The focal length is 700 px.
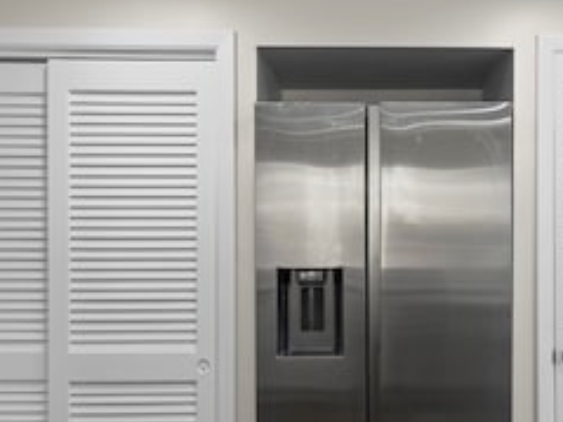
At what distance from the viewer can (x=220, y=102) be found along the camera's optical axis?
2.75 metres

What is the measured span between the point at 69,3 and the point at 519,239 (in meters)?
1.92

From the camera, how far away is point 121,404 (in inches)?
108

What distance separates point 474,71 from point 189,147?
1278mm

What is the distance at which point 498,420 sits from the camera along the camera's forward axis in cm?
247

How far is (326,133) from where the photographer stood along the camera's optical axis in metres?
2.59

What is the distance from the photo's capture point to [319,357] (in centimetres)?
257

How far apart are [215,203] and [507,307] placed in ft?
3.83

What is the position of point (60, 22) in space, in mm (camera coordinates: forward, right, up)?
(2846, -805, 697)

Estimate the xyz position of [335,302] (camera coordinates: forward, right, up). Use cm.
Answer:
(261, 21, -35)

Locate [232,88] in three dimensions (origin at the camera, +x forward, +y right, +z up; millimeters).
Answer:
(2742, -169, 455)

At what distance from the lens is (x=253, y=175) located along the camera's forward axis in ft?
8.94

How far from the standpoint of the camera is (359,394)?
8.32 ft

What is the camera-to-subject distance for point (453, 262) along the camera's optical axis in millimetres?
2523

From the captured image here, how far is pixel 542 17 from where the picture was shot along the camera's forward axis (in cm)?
263

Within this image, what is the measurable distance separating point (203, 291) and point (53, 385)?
666mm

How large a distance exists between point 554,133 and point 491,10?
531 millimetres

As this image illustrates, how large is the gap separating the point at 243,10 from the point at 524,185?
1.26m
